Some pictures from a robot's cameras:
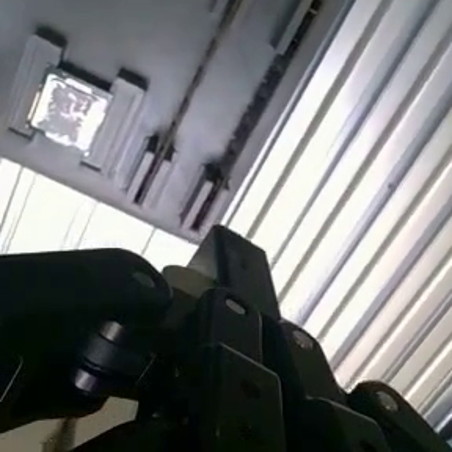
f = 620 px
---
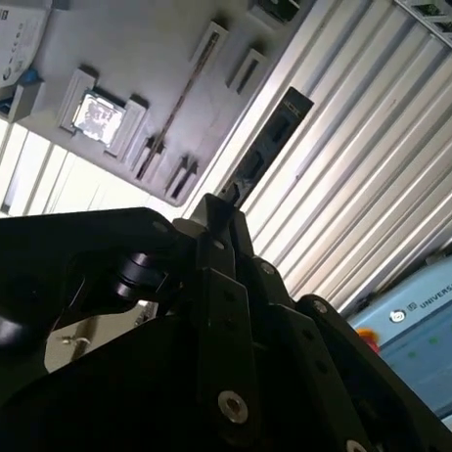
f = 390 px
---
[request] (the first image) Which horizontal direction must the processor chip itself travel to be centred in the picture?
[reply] Right
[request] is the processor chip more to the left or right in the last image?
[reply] Left
